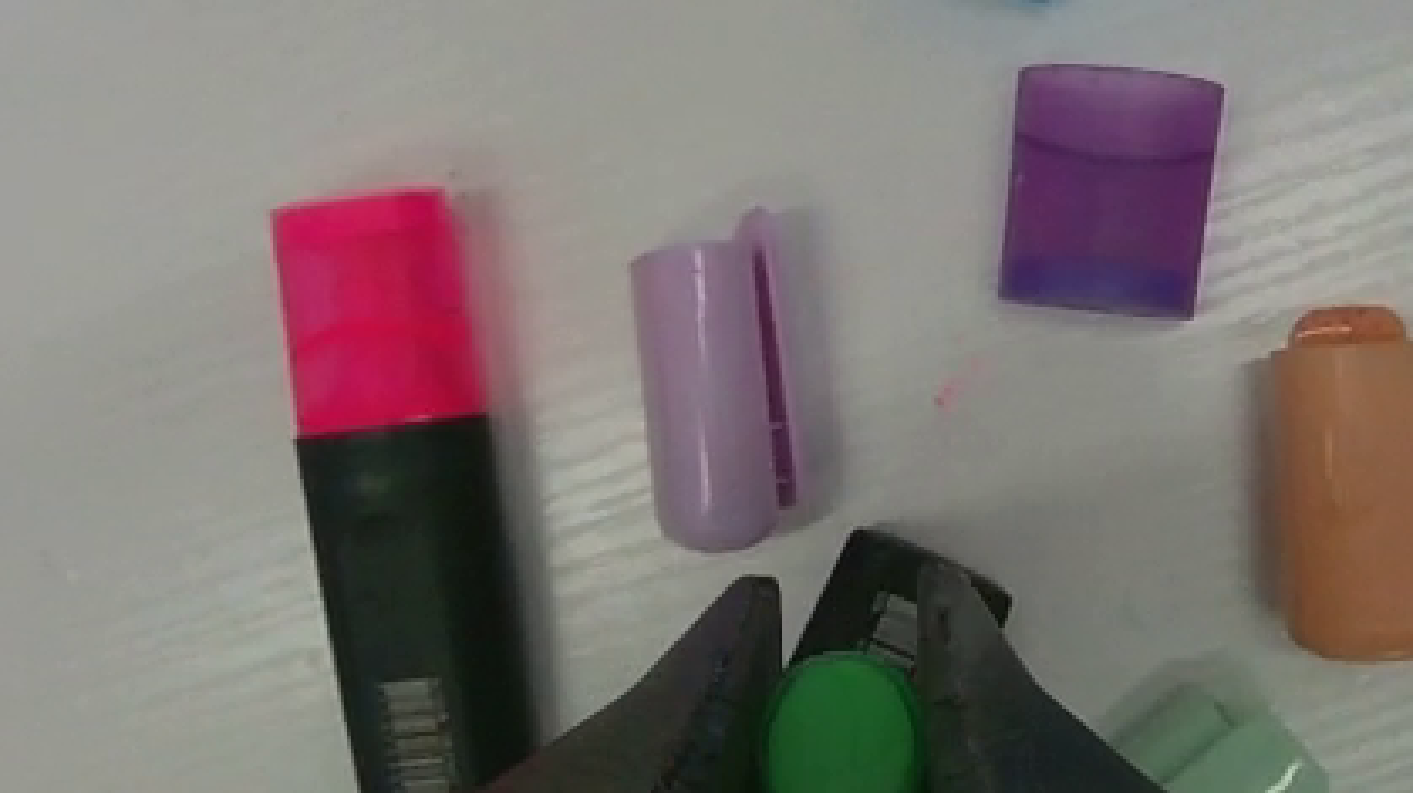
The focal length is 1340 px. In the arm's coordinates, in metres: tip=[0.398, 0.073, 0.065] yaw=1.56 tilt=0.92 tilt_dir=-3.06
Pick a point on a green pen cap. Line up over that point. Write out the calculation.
Green pen cap: pixel (841, 730)
Spot straight below the gripper: (885, 588)
Offset right in the picture ≈ 0.003 m
Offset up in the picture ≈ -0.008 m
Picture right, in the arm's axes = (cos(yaw), sin(yaw)) = (cos(1.56), sin(1.56)) = (0.011, 1.000)
Picture up, in the arm's axes = (-sin(yaw), cos(yaw)) = (-1.000, 0.011)
Move = offset right × picture right + offset up × picture up = 0.003 × (0.011, 1.000) + (-0.008) × (-1.000, 0.011) = (0.008, 0.003) m
Target = tip + move = (0.398, 0.073) + (0.008, 0.003) = (0.406, 0.076) m
Distance to move = √(0.008² + 0.003²) = 0.009 m
Lined up before the move (within 0.02 m)? 0.009 < 0.02, so yes
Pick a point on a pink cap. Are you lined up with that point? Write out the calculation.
Pink cap: pixel (369, 264)
Spot straight below the gripper: (885, 588)
Offset right in the picture ≈ -0.068 m
Offset up in the picture ≈ 0.044 m
Picture right, in the arm's axes = (cos(yaw), sin(yaw)) = (cos(1.56), sin(1.56)) = (0.011, 1.000)
Picture up, in the arm's axes = (-sin(yaw), cos(yaw)) = (-1.000, 0.011)
Move = offset right × picture right + offset up × picture up = -0.068 × (0.011, 1.000) + 0.044 × (-1.000, 0.011) = (-0.045, -0.068) m
Target = tip + move = (0.398, 0.073) + (-0.045, -0.068) = (0.353, 0.005) m
Distance to move = √((-0.045)² + (-0.068)²) = 0.082 m
Lined up (within 0.02 m)? 0.082 ≥ 0.02, so no
